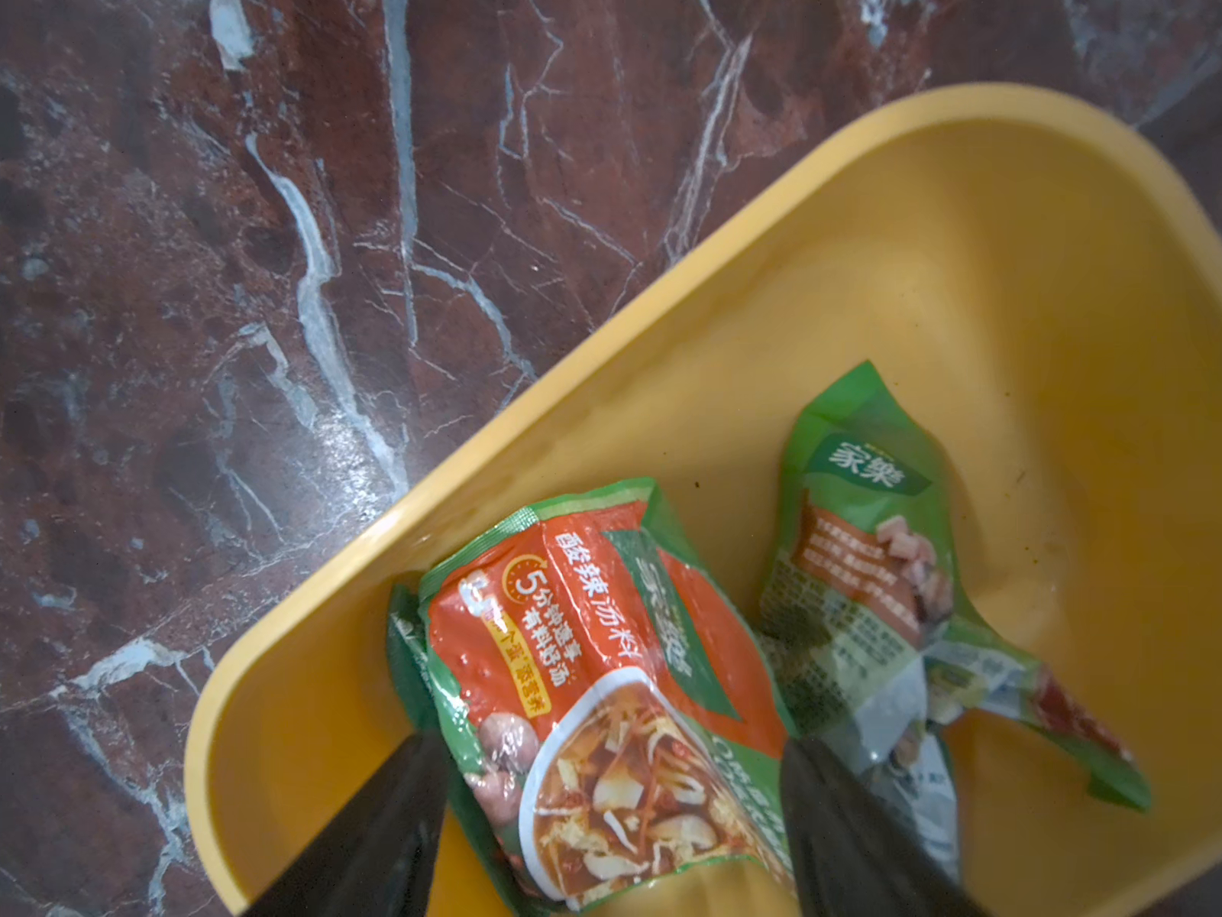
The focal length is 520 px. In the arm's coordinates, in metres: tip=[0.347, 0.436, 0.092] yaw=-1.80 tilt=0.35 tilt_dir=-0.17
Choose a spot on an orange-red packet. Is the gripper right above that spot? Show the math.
Orange-red packet: pixel (606, 675)
Where the gripper would land: (616, 632)
Offset right in the image: about -0.003 m
Offset up in the image: about -0.017 m
Image right, in the arm's axes = (cos(yaw), sin(yaw)) = (cos(-1.80), sin(-1.80)) = (-0.227, -0.974)
Image up, in the arm's axes = (-sin(yaw), cos(yaw)) = (0.974, -0.227)
Move = offset right * image right + offset up * image up = -0.003 * (-0.227, -0.974) + (-0.017) * (0.974, -0.227) = (-0.016, 0.007) m
Target = tip + move = (0.347, 0.436) + (-0.016, 0.007) = (0.331, 0.443) m
Length of the move = sqrt((-0.016)^2 + 0.007^2) = 0.017 m
Lined up (within 0.02 m)? 0.017 < 0.02, so yes
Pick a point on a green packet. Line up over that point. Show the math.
Green packet: pixel (861, 555)
Where the gripper would land: (616, 632)
Offset right in the image: about 0.061 m
Offset up in the image: about 0.025 m
Image right, in the arm's axes = (cos(yaw), sin(yaw)) = (cos(-1.80), sin(-1.80)) = (-0.227, -0.974)
Image up, in the arm's axes = (-sin(yaw), cos(yaw)) = (0.974, -0.227)
Move = offset right * image right + offset up * image up = 0.061 * (-0.227, -0.974) + 0.025 * (0.974, -0.227) = (0.011, -0.065) m
Target = tip + move = (0.347, 0.436) + (0.011, -0.065) = (0.358, 0.371) m
Length of the move = sqrt(0.011^2 + (-0.065)^2) = 0.066 m
Lined up before moving (within 0.02 m)? 0.066 >= 0.02, so no
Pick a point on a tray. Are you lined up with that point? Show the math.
Tray: pixel (1004, 261)
Where the gripper would land: (616, 632)
Offset right in the image: about 0.091 m
Offset up in the image: about 0.091 m
Image right, in the arm's axes = (cos(yaw), sin(yaw)) = (cos(-1.80), sin(-1.80)) = (-0.227, -0.974)
Image up, in the arm's axes = (-sin(yaw), cos(yaw)) = (0.974, -0.227)
Move = offset right * image right + offset up * image up = 0.091 * (-0.227, -0.974) + 0.091 * (0.974, -0.227) = (0.068, -0.109) m
Target = tip + move = (0.347, 0.436) + (0.068, -0.109) = (0.415, 0.327) m
Length of the move = sqrt(0.068^2 + (-0.109)^2) = 0.128 m
Lined up (within 0.02 m)? 0.128 >= 0.02, so no
